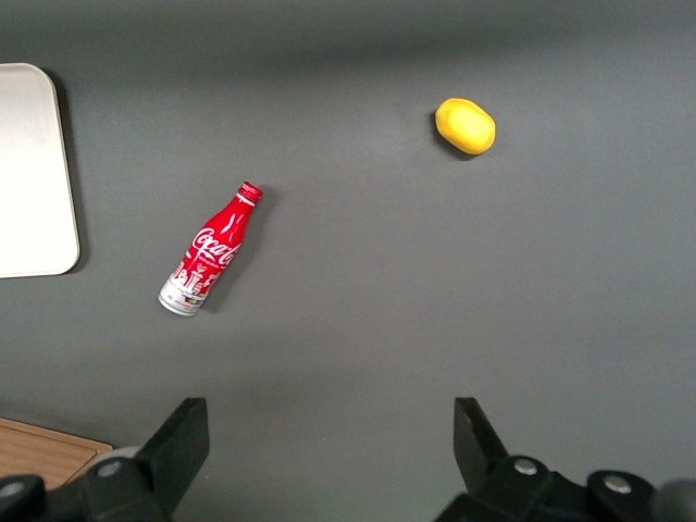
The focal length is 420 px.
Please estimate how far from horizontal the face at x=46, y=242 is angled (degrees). 1
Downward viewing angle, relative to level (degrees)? 82
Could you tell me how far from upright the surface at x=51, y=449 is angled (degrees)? 0
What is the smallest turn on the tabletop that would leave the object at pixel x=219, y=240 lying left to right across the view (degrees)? 54
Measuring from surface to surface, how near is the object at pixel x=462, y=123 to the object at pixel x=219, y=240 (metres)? 0.230
